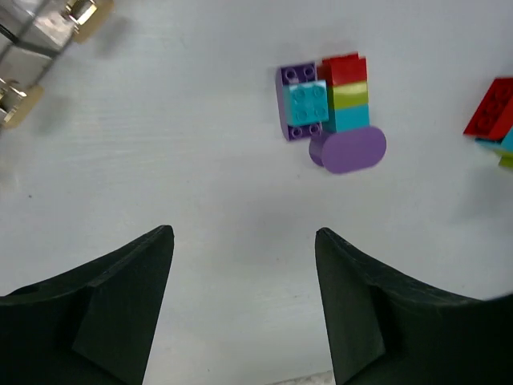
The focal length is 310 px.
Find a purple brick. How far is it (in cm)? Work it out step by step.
Position in the image: (294, 74)
Endpoints: (280, 76), (316, 71)
Span in pixels = √((316 - 280)² + (76 - 71)²) = 36 px
True span ≈ 3.0 cm
Depth = focal length · true span / span in pixels = 310 · 3.0 / 36 = 25.8 cm
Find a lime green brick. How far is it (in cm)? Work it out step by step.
Position in the image: (348, 95)
Endpoints: (328, 99), (367, 92)
Span in pixels = √((367 - 328)² + (99 - 92)²) = 40 px
True span ≈ 3.4 cm
Depth = focal length · true span / span in pixels = 310 · 3.4 / 40 = 26.4 cm
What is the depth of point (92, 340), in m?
0.077
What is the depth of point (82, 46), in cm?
23.9
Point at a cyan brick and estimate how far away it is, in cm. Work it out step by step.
Position in the image: (305, 99)
Endpoints: (284, 106), (327, 101)
Span in pixels = √((327 - 284)² + (106 - 101)²) = 43 px
True span ≈ 3.5 cm
Depth = focal length · true span / span in pixels = 310 · 3.5 / 43 = 25.2 cm
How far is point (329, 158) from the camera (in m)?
0.275
